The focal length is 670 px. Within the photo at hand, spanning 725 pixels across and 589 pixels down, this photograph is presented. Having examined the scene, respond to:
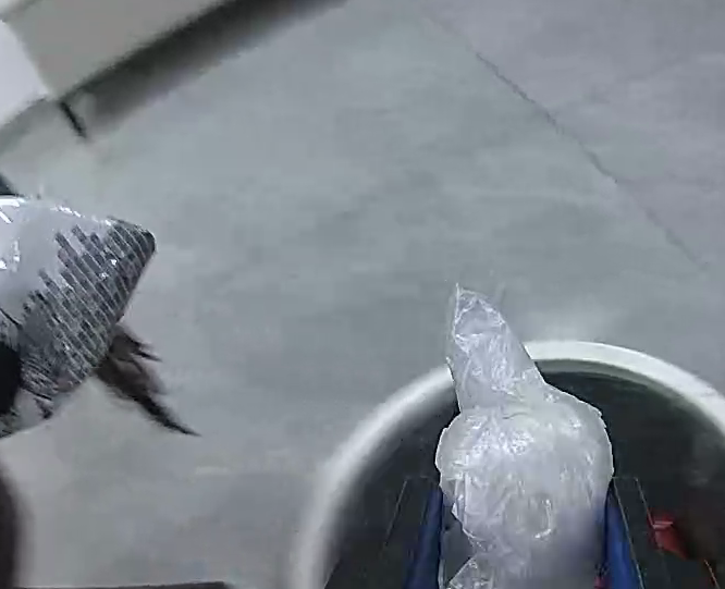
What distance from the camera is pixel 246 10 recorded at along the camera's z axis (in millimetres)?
1726

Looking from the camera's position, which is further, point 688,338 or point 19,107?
point 19,107

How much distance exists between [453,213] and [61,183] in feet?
3.445

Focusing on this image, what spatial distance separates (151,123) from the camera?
1.461 meters

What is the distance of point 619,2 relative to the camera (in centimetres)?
109.8

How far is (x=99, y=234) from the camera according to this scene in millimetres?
165

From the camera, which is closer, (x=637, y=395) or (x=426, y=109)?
(x=637, y=395)

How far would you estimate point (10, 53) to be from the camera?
168.9 centimetres

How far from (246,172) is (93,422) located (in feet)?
1.601

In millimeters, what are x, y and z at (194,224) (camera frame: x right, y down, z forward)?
(-282, -115, 1089)

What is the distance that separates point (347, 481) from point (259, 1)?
1690mm

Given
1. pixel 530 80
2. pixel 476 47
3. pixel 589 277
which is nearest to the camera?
pixel 589 277

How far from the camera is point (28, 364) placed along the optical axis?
160 millimetres

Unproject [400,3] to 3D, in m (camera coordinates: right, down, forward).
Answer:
(0.058, -0.640, 1.391)

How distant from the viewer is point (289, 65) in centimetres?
137.0

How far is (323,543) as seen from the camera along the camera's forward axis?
0.337m
